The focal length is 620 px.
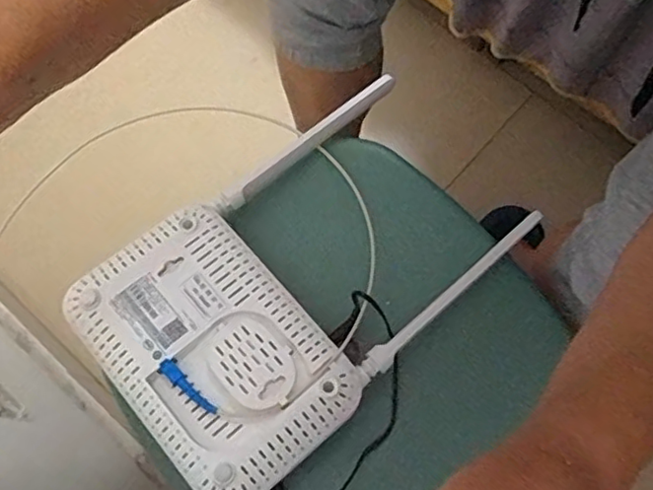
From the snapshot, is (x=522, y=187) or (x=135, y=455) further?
(x=522, y=187)

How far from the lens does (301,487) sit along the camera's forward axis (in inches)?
15.90

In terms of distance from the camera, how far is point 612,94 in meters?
0.797

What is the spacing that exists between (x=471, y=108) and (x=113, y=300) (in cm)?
75.2

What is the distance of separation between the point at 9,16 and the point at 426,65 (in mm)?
876

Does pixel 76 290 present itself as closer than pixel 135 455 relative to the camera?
Yes

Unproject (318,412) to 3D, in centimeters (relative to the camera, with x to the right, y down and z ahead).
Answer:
(-0.5, 10.2, 37.7)

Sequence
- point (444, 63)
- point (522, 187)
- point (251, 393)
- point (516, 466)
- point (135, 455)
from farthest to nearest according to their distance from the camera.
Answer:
point (444, 63) → point (522, 187) → point (135, 455) → point (251, 393) → point (516, 466)

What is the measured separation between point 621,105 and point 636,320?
63.9 cm

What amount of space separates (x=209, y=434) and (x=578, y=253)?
28.0 centimetres

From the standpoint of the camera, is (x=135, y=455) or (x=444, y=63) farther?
(x=444, y=63)

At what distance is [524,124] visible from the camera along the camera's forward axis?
97.9 cm

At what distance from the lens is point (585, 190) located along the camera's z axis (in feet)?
2.937

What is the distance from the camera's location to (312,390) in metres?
0.379

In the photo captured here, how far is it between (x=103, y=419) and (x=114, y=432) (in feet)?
0.070

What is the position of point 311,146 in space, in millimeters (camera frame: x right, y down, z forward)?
(-11, -74, 470)

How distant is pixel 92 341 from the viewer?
394mm

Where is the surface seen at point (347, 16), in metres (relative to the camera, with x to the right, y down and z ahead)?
(0.018, -0.195, 0.530)

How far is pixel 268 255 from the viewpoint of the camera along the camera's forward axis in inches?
18.43

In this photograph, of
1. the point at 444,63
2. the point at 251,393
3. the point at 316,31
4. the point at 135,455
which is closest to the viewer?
the point at 251,393

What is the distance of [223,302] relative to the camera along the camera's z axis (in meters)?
0.401

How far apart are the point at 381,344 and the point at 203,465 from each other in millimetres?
132

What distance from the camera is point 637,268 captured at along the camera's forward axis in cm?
28.3
